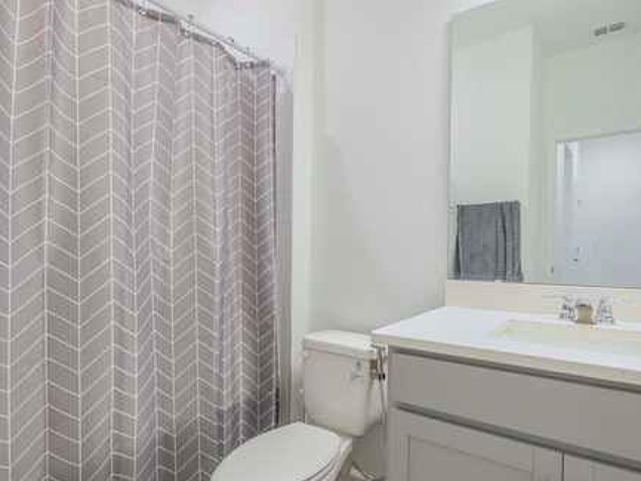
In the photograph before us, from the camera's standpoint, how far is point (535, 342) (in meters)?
1.09

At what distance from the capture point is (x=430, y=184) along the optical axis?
1532mm

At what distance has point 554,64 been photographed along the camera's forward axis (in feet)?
4.01

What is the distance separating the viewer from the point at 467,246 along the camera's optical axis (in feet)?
4.60

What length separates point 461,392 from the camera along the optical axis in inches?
33.6

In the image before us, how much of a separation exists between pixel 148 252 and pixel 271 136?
0.74 m

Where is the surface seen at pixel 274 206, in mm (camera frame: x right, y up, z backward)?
(-198, 158, -1815)

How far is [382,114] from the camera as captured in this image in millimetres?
1683

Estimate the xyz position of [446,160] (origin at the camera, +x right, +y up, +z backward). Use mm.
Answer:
(515, 325, -1487)

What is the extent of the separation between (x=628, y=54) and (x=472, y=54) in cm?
52

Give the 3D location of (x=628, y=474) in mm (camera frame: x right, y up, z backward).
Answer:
(582, -443, -640)

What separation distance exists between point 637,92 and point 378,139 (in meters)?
0.96

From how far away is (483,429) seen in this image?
83 cm

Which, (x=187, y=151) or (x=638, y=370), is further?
(x=187, y=151)

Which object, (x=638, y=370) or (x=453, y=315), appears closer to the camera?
(x=638, y=370)

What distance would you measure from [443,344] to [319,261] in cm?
110

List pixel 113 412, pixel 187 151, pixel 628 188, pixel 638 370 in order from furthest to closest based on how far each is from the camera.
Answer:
1. pixel 187 151
2. pixel 113 412
3. pixel 628 188
4. pixel 638 370

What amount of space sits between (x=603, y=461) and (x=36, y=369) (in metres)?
1.39

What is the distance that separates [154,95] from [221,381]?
1.10 m

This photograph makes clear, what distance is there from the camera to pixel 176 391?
4.78 feet

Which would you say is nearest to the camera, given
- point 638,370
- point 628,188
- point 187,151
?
point 638,370

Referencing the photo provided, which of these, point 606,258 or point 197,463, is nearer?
point 606,258

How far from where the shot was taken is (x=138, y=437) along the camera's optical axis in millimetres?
1323
